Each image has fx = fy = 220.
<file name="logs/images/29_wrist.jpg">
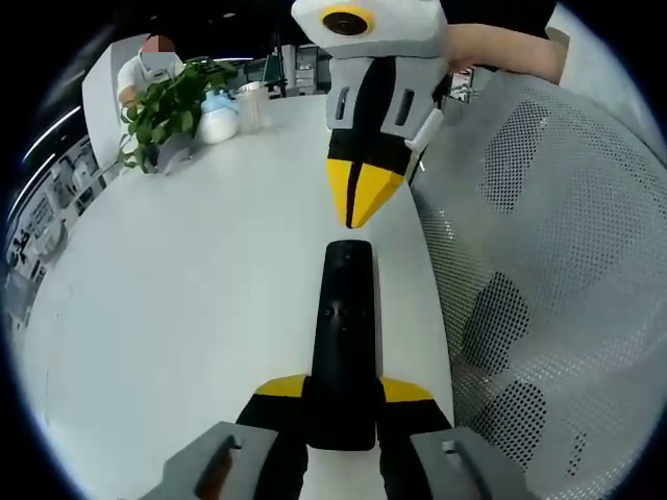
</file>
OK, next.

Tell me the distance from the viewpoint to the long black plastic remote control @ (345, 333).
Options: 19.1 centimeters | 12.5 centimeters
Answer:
12.5 centimeters
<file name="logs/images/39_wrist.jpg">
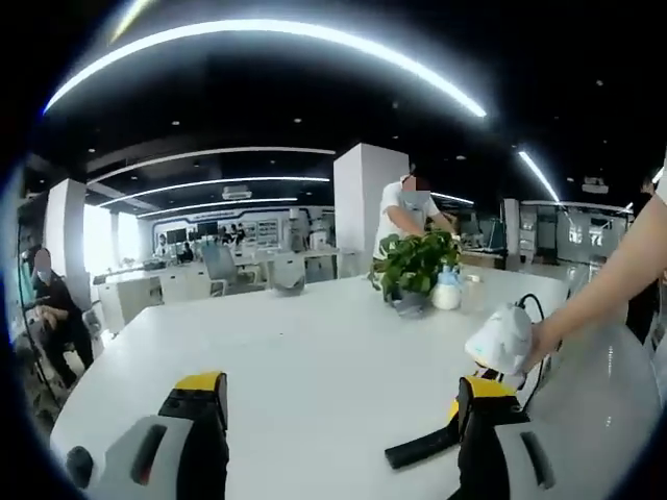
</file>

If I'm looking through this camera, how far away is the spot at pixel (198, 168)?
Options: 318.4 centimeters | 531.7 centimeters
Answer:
318.4 centimeters
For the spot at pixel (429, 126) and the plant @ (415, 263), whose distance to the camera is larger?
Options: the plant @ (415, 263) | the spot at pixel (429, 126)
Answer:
the spot at pixel (429, 126)
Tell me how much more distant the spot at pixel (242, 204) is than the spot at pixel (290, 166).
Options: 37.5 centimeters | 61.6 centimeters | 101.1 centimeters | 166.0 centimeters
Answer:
61.6 centimeters
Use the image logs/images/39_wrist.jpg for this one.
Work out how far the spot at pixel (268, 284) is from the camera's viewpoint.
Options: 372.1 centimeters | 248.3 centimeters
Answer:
248.3 centimeters
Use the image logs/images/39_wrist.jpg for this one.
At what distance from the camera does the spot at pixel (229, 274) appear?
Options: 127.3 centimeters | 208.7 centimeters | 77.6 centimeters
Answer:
208.7 centimeters
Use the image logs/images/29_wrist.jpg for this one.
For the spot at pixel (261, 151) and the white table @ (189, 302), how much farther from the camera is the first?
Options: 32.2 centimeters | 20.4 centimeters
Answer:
20.4 centimeters
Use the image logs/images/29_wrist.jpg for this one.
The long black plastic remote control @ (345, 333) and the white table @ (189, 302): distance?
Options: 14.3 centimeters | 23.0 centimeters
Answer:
14.3 centimeters
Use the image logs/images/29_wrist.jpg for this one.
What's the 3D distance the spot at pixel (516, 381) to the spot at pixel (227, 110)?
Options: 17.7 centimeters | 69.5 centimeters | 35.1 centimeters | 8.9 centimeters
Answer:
69.5 centimeters
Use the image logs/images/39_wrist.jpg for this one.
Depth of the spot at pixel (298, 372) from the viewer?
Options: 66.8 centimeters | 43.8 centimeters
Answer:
43.8 centimeters
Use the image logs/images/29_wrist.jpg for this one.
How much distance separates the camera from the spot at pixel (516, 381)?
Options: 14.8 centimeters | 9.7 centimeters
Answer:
9.7 centimeters
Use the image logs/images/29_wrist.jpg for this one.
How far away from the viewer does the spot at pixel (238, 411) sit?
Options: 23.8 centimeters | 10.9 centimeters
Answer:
10.9 centimeters
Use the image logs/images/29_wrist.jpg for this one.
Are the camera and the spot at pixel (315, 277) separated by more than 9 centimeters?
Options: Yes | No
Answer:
Yes
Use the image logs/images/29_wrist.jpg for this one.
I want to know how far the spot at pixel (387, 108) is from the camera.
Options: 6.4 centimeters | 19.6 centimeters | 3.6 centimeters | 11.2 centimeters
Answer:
11.2 centimeters
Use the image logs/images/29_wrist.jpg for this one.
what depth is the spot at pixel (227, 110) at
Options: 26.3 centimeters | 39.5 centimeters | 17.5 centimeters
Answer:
39.5 centimeters
